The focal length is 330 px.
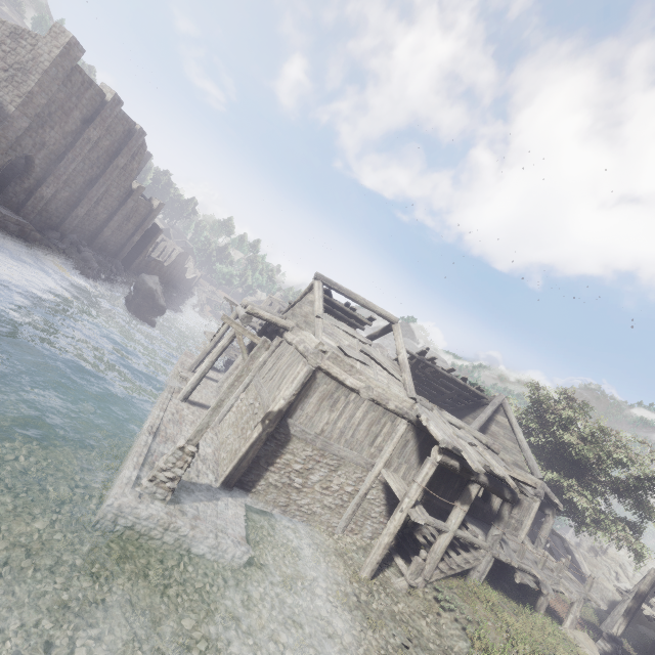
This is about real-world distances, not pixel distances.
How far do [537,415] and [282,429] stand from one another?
20754 millimetres

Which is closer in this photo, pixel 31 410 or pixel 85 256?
pixel 31 410

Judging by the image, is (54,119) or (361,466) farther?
(54,119)

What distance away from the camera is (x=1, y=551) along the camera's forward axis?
6098mm

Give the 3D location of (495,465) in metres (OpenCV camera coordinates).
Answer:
(6.29, 5.14, 12.23)

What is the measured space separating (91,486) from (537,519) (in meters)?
27.4

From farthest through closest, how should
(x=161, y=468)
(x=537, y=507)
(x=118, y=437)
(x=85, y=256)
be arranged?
1. (x=85, y=256)
2. (x=537, y=507)
3. (x=118, y=437)
4. (x=161, y=468)

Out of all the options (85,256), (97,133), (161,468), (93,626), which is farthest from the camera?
(85,256)

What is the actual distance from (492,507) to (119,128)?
3932 cm

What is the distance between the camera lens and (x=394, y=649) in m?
8.74

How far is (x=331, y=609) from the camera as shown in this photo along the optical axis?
9070 mm

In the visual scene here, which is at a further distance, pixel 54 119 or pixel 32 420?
pixel 54 119

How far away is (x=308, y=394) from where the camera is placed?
470 inches

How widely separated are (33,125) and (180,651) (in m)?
31.5

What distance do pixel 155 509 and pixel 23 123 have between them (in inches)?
1089

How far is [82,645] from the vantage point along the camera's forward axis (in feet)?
17.9

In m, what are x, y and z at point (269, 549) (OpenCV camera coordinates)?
(-1.80, 6.91, 10.22)

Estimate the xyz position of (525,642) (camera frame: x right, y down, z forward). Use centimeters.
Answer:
(614, 975, 1015)

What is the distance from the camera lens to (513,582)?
1725cm

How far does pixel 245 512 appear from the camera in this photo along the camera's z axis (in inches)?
423

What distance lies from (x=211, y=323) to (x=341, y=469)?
53670 mm

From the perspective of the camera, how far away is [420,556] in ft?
38.6

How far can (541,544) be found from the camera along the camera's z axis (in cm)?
1728
